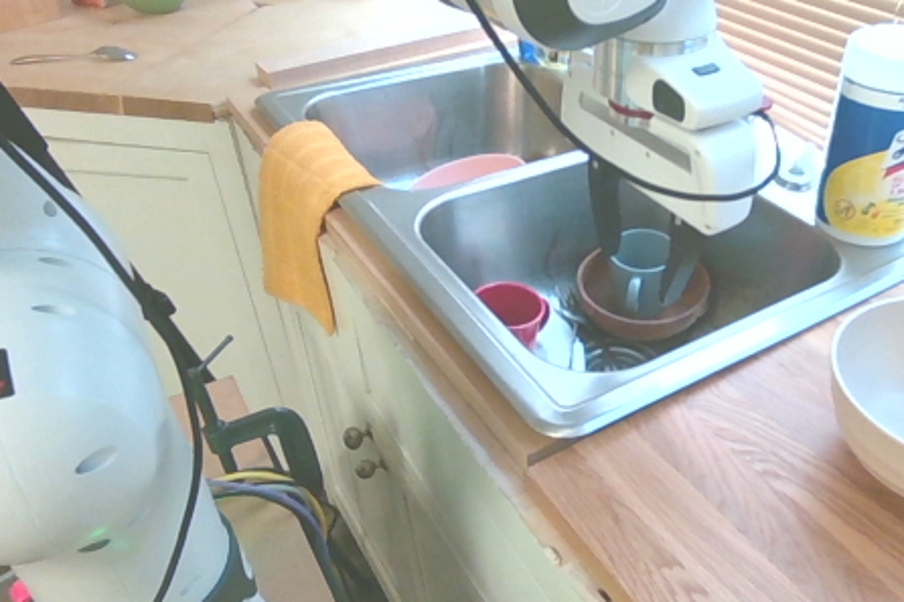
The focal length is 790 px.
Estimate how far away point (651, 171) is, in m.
0.60
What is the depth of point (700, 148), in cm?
53.1
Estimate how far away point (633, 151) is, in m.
0.61
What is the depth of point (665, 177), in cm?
58.6
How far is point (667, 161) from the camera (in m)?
0.58
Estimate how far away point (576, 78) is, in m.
0.64
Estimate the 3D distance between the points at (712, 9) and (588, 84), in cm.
12.7
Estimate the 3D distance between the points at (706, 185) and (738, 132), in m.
0.04
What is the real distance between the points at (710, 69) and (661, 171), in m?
0.08
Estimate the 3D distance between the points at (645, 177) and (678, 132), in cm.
7.1
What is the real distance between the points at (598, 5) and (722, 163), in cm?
13.8
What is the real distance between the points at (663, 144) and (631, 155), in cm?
4.1
